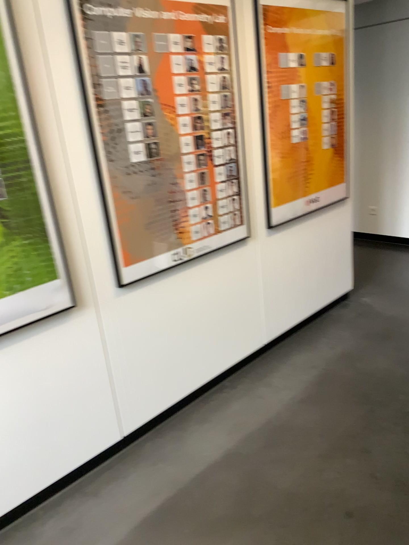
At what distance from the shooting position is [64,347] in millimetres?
1958

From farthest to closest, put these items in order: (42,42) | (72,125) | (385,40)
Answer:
(385,40) > (72,125) > (42,42)

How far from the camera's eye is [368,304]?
3576mm

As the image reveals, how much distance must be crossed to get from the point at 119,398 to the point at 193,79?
159 centimetres

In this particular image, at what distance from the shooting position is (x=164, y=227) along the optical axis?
2.21m

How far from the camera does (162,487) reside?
6.68ft

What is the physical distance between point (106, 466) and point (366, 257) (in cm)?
335

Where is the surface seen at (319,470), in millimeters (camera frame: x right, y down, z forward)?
(517, 911, 2031)

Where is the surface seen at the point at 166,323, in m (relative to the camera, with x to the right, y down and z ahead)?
(-0.19, 0.30, 2.36)

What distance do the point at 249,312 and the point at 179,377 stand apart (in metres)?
0.62

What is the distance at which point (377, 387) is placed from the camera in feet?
8.36

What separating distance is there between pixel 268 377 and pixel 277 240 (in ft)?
2.80

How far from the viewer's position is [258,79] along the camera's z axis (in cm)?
251

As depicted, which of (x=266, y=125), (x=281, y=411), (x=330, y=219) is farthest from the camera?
(x=330, y=219)

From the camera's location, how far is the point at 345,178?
337 cm

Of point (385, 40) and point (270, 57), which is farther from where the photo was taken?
point (385, 40)

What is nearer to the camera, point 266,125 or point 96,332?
point 96,332

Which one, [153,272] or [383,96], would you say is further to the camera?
[383,96]

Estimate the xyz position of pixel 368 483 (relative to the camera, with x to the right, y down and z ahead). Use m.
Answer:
(0.70, 0.92, 1.94)

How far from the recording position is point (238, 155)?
8.22 feet

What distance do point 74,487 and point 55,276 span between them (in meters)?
1.00

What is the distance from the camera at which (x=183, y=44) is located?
2.11m

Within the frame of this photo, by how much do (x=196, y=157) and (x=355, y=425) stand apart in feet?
5.13
